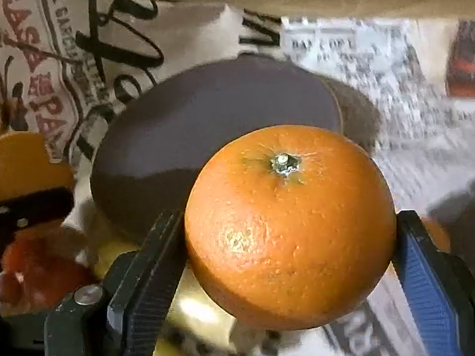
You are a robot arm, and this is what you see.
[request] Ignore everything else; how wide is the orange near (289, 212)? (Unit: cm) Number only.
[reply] 5.5
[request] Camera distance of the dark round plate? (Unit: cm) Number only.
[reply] 30.7
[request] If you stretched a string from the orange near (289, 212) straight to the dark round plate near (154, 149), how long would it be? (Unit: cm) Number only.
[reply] 24.0
